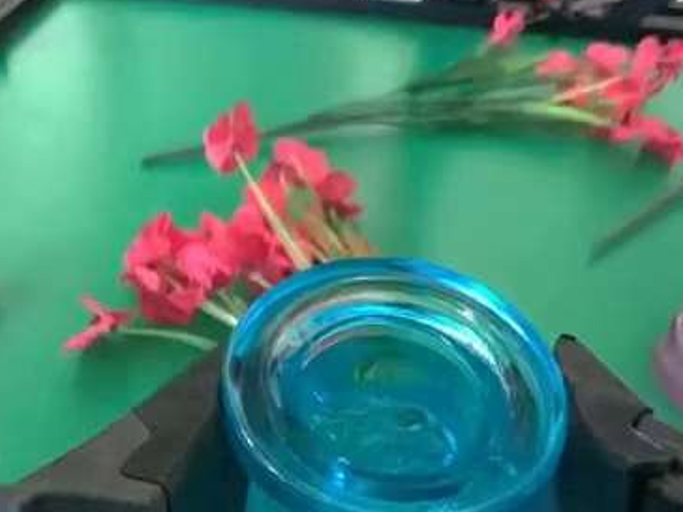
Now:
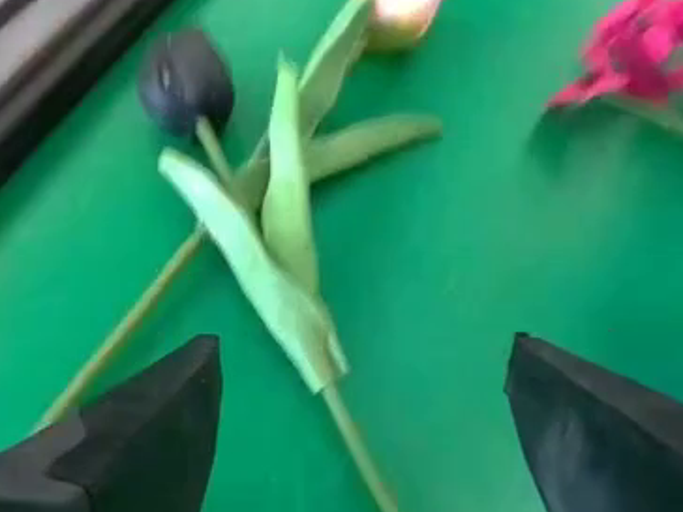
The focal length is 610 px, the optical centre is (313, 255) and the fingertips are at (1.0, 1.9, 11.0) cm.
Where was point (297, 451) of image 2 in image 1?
out of view
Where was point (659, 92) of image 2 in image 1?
[179, 314]
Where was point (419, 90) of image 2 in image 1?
out of view
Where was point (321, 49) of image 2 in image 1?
out of view
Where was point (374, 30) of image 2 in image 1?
out of view
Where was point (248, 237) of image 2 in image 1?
out of view
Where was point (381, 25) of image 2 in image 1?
out of view
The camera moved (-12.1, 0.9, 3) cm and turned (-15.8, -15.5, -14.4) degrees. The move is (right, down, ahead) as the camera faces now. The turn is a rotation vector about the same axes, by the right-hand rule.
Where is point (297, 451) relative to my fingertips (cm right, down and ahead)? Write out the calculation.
Same point in image 1: out of view, so can't triangulate
Estimated depth ≈ 18.0 cm
Right of the camera = (x - centre x) × depth / focal length = (297 - 313) × 18.0 / 610 = -0.5 cm
Down from the camera = (y - centre y) × depth / focal length = (451 - 255) × 18.0 / 610 = 5.8 cm
From the fingertips = (right, down, depth) - fingertips = (-0.5, 5.8, 18.0) - (1.0, 1.9, 11.0) = (-1.5, 3.9, 7.0) cm
If I closed now, would that point be between the fingertips? no
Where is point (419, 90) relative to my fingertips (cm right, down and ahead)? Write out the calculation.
Same point in image 1: out of view, so can't triangulate
Estimated depth ≈ 25.3 cm
Right of the camera = (x - centre x) × depth / focal length = (419 - 313) × 25.3 / 610 = 4.4 cm
Down from the camera = (y - centre y) × depth / focal length = (90 - 255) × 25.3 / 610 = -6.8 cm
From the fingertips = (right, down, depth) - fingertips = (4.4, -6.8, 25.3) - (1.0, 1.9, 11.0) = (3.4, -8.7, 14.3) cm
If I closed now, would that point be between the fingertips? no
